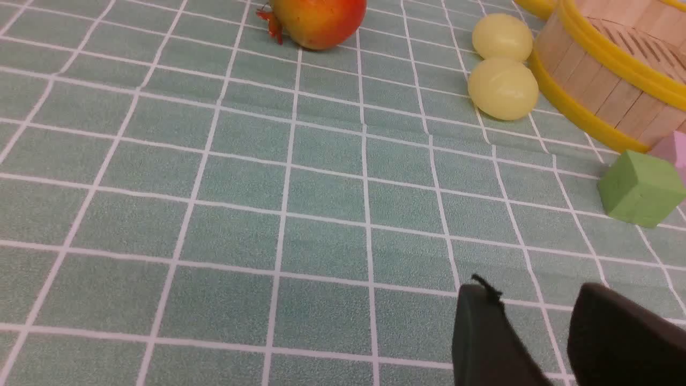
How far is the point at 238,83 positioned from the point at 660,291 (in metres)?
0.295

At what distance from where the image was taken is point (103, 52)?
0.315 metres

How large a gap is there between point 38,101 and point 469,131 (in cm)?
27.7

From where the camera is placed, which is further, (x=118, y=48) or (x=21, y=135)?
(x=118, y=48)

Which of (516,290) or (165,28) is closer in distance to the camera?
(516,290)

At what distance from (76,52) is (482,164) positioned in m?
0.275

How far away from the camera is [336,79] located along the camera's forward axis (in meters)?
0.362

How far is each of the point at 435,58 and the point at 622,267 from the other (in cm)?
22.6

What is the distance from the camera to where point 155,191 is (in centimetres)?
24.9

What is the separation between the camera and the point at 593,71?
0.378 meters

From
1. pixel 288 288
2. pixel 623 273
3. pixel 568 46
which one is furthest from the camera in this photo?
pixel 568 46

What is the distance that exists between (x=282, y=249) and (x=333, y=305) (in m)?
0.039

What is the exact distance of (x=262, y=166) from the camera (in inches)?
11.05

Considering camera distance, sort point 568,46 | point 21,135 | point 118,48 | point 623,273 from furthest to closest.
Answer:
point 568,46, point 118,48, point 623,273, point 21,135

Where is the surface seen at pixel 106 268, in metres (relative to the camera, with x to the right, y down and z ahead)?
(-0.105, 0.031, 0.214)

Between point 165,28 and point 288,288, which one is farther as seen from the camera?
point 165,28

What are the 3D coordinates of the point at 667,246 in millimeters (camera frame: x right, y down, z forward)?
(211, 31, 318)

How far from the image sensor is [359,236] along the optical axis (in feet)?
0.861

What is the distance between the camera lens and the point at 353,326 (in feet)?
0.737

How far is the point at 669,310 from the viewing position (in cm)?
28.1

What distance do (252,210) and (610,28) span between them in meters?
0.443

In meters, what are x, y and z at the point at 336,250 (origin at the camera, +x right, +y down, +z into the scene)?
(-0.005, 0.027, 0.252)

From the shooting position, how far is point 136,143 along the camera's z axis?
0.269 metres
